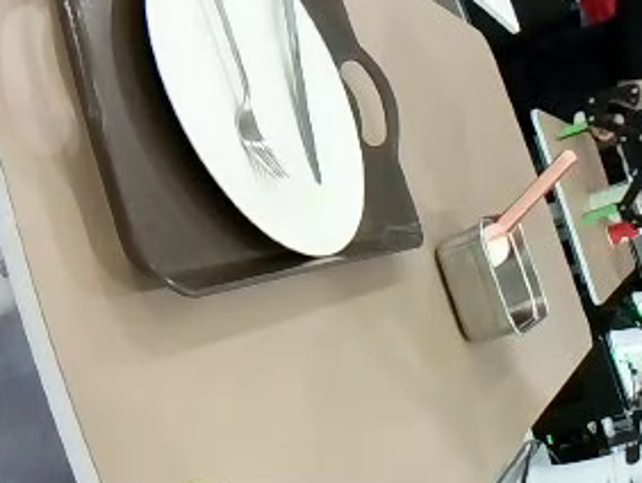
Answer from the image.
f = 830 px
**Tell me which of point (237,436) and point (10,112) sits nearer to the lens.**
point (10,112)

**Point (627,105) and point (155,48): distance in inches?**
20.6 inches

**Which of the two, point (137,336) or point (297,279), is further from the camera?**
point (297,279)

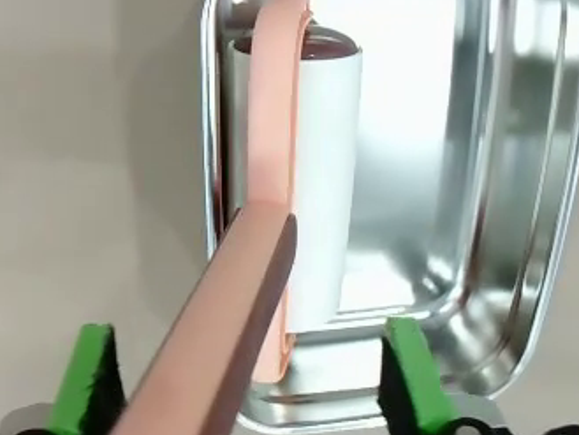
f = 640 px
**Tell me which of point (192,330) and point (513,30) sits nearer to the lens.**
point (192,330)

**Point (513,30) and point (227,219): distance in inches?**
5.1 inches

**Which of the two, point (227,219) or point (370,129), is further from the camera?**
point (370,129)

